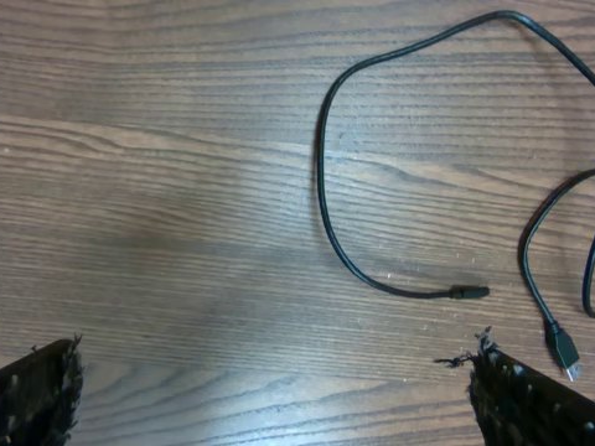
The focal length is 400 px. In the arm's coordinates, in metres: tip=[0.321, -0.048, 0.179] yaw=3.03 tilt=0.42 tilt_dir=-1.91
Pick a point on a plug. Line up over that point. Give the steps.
Plug: at (559, 342)
Where the gripper would land: (253, 259)
Error right in the image ≈ 0.232 m
Error up in the image ≈ -0.066 m
Image right, in the arm's axes = (cos(yaw), sin(yaw)) = (cos(3.03), sin(3.03)) = (-0.994, 0.111)
Image up, in the arm's axes = (-sin(yaw), cos(yaw)) = (-0.111, -0.994)
Move = error right × image right + error up × image up = 0.232 × (-0.994, 0.111) + (-0.066) × (-0.111, -0.994) = (-0.223, 0.091) m
New position = tip + move = (0.321, -0.048) + (-0.223, 0.091) = (0.098, 0.043) m
Length of the move = √((-0.223)² + 0.091²) = 0.241 m
Lined up already (within 0.02 m)? 0.241 ≥ 0.02, so no
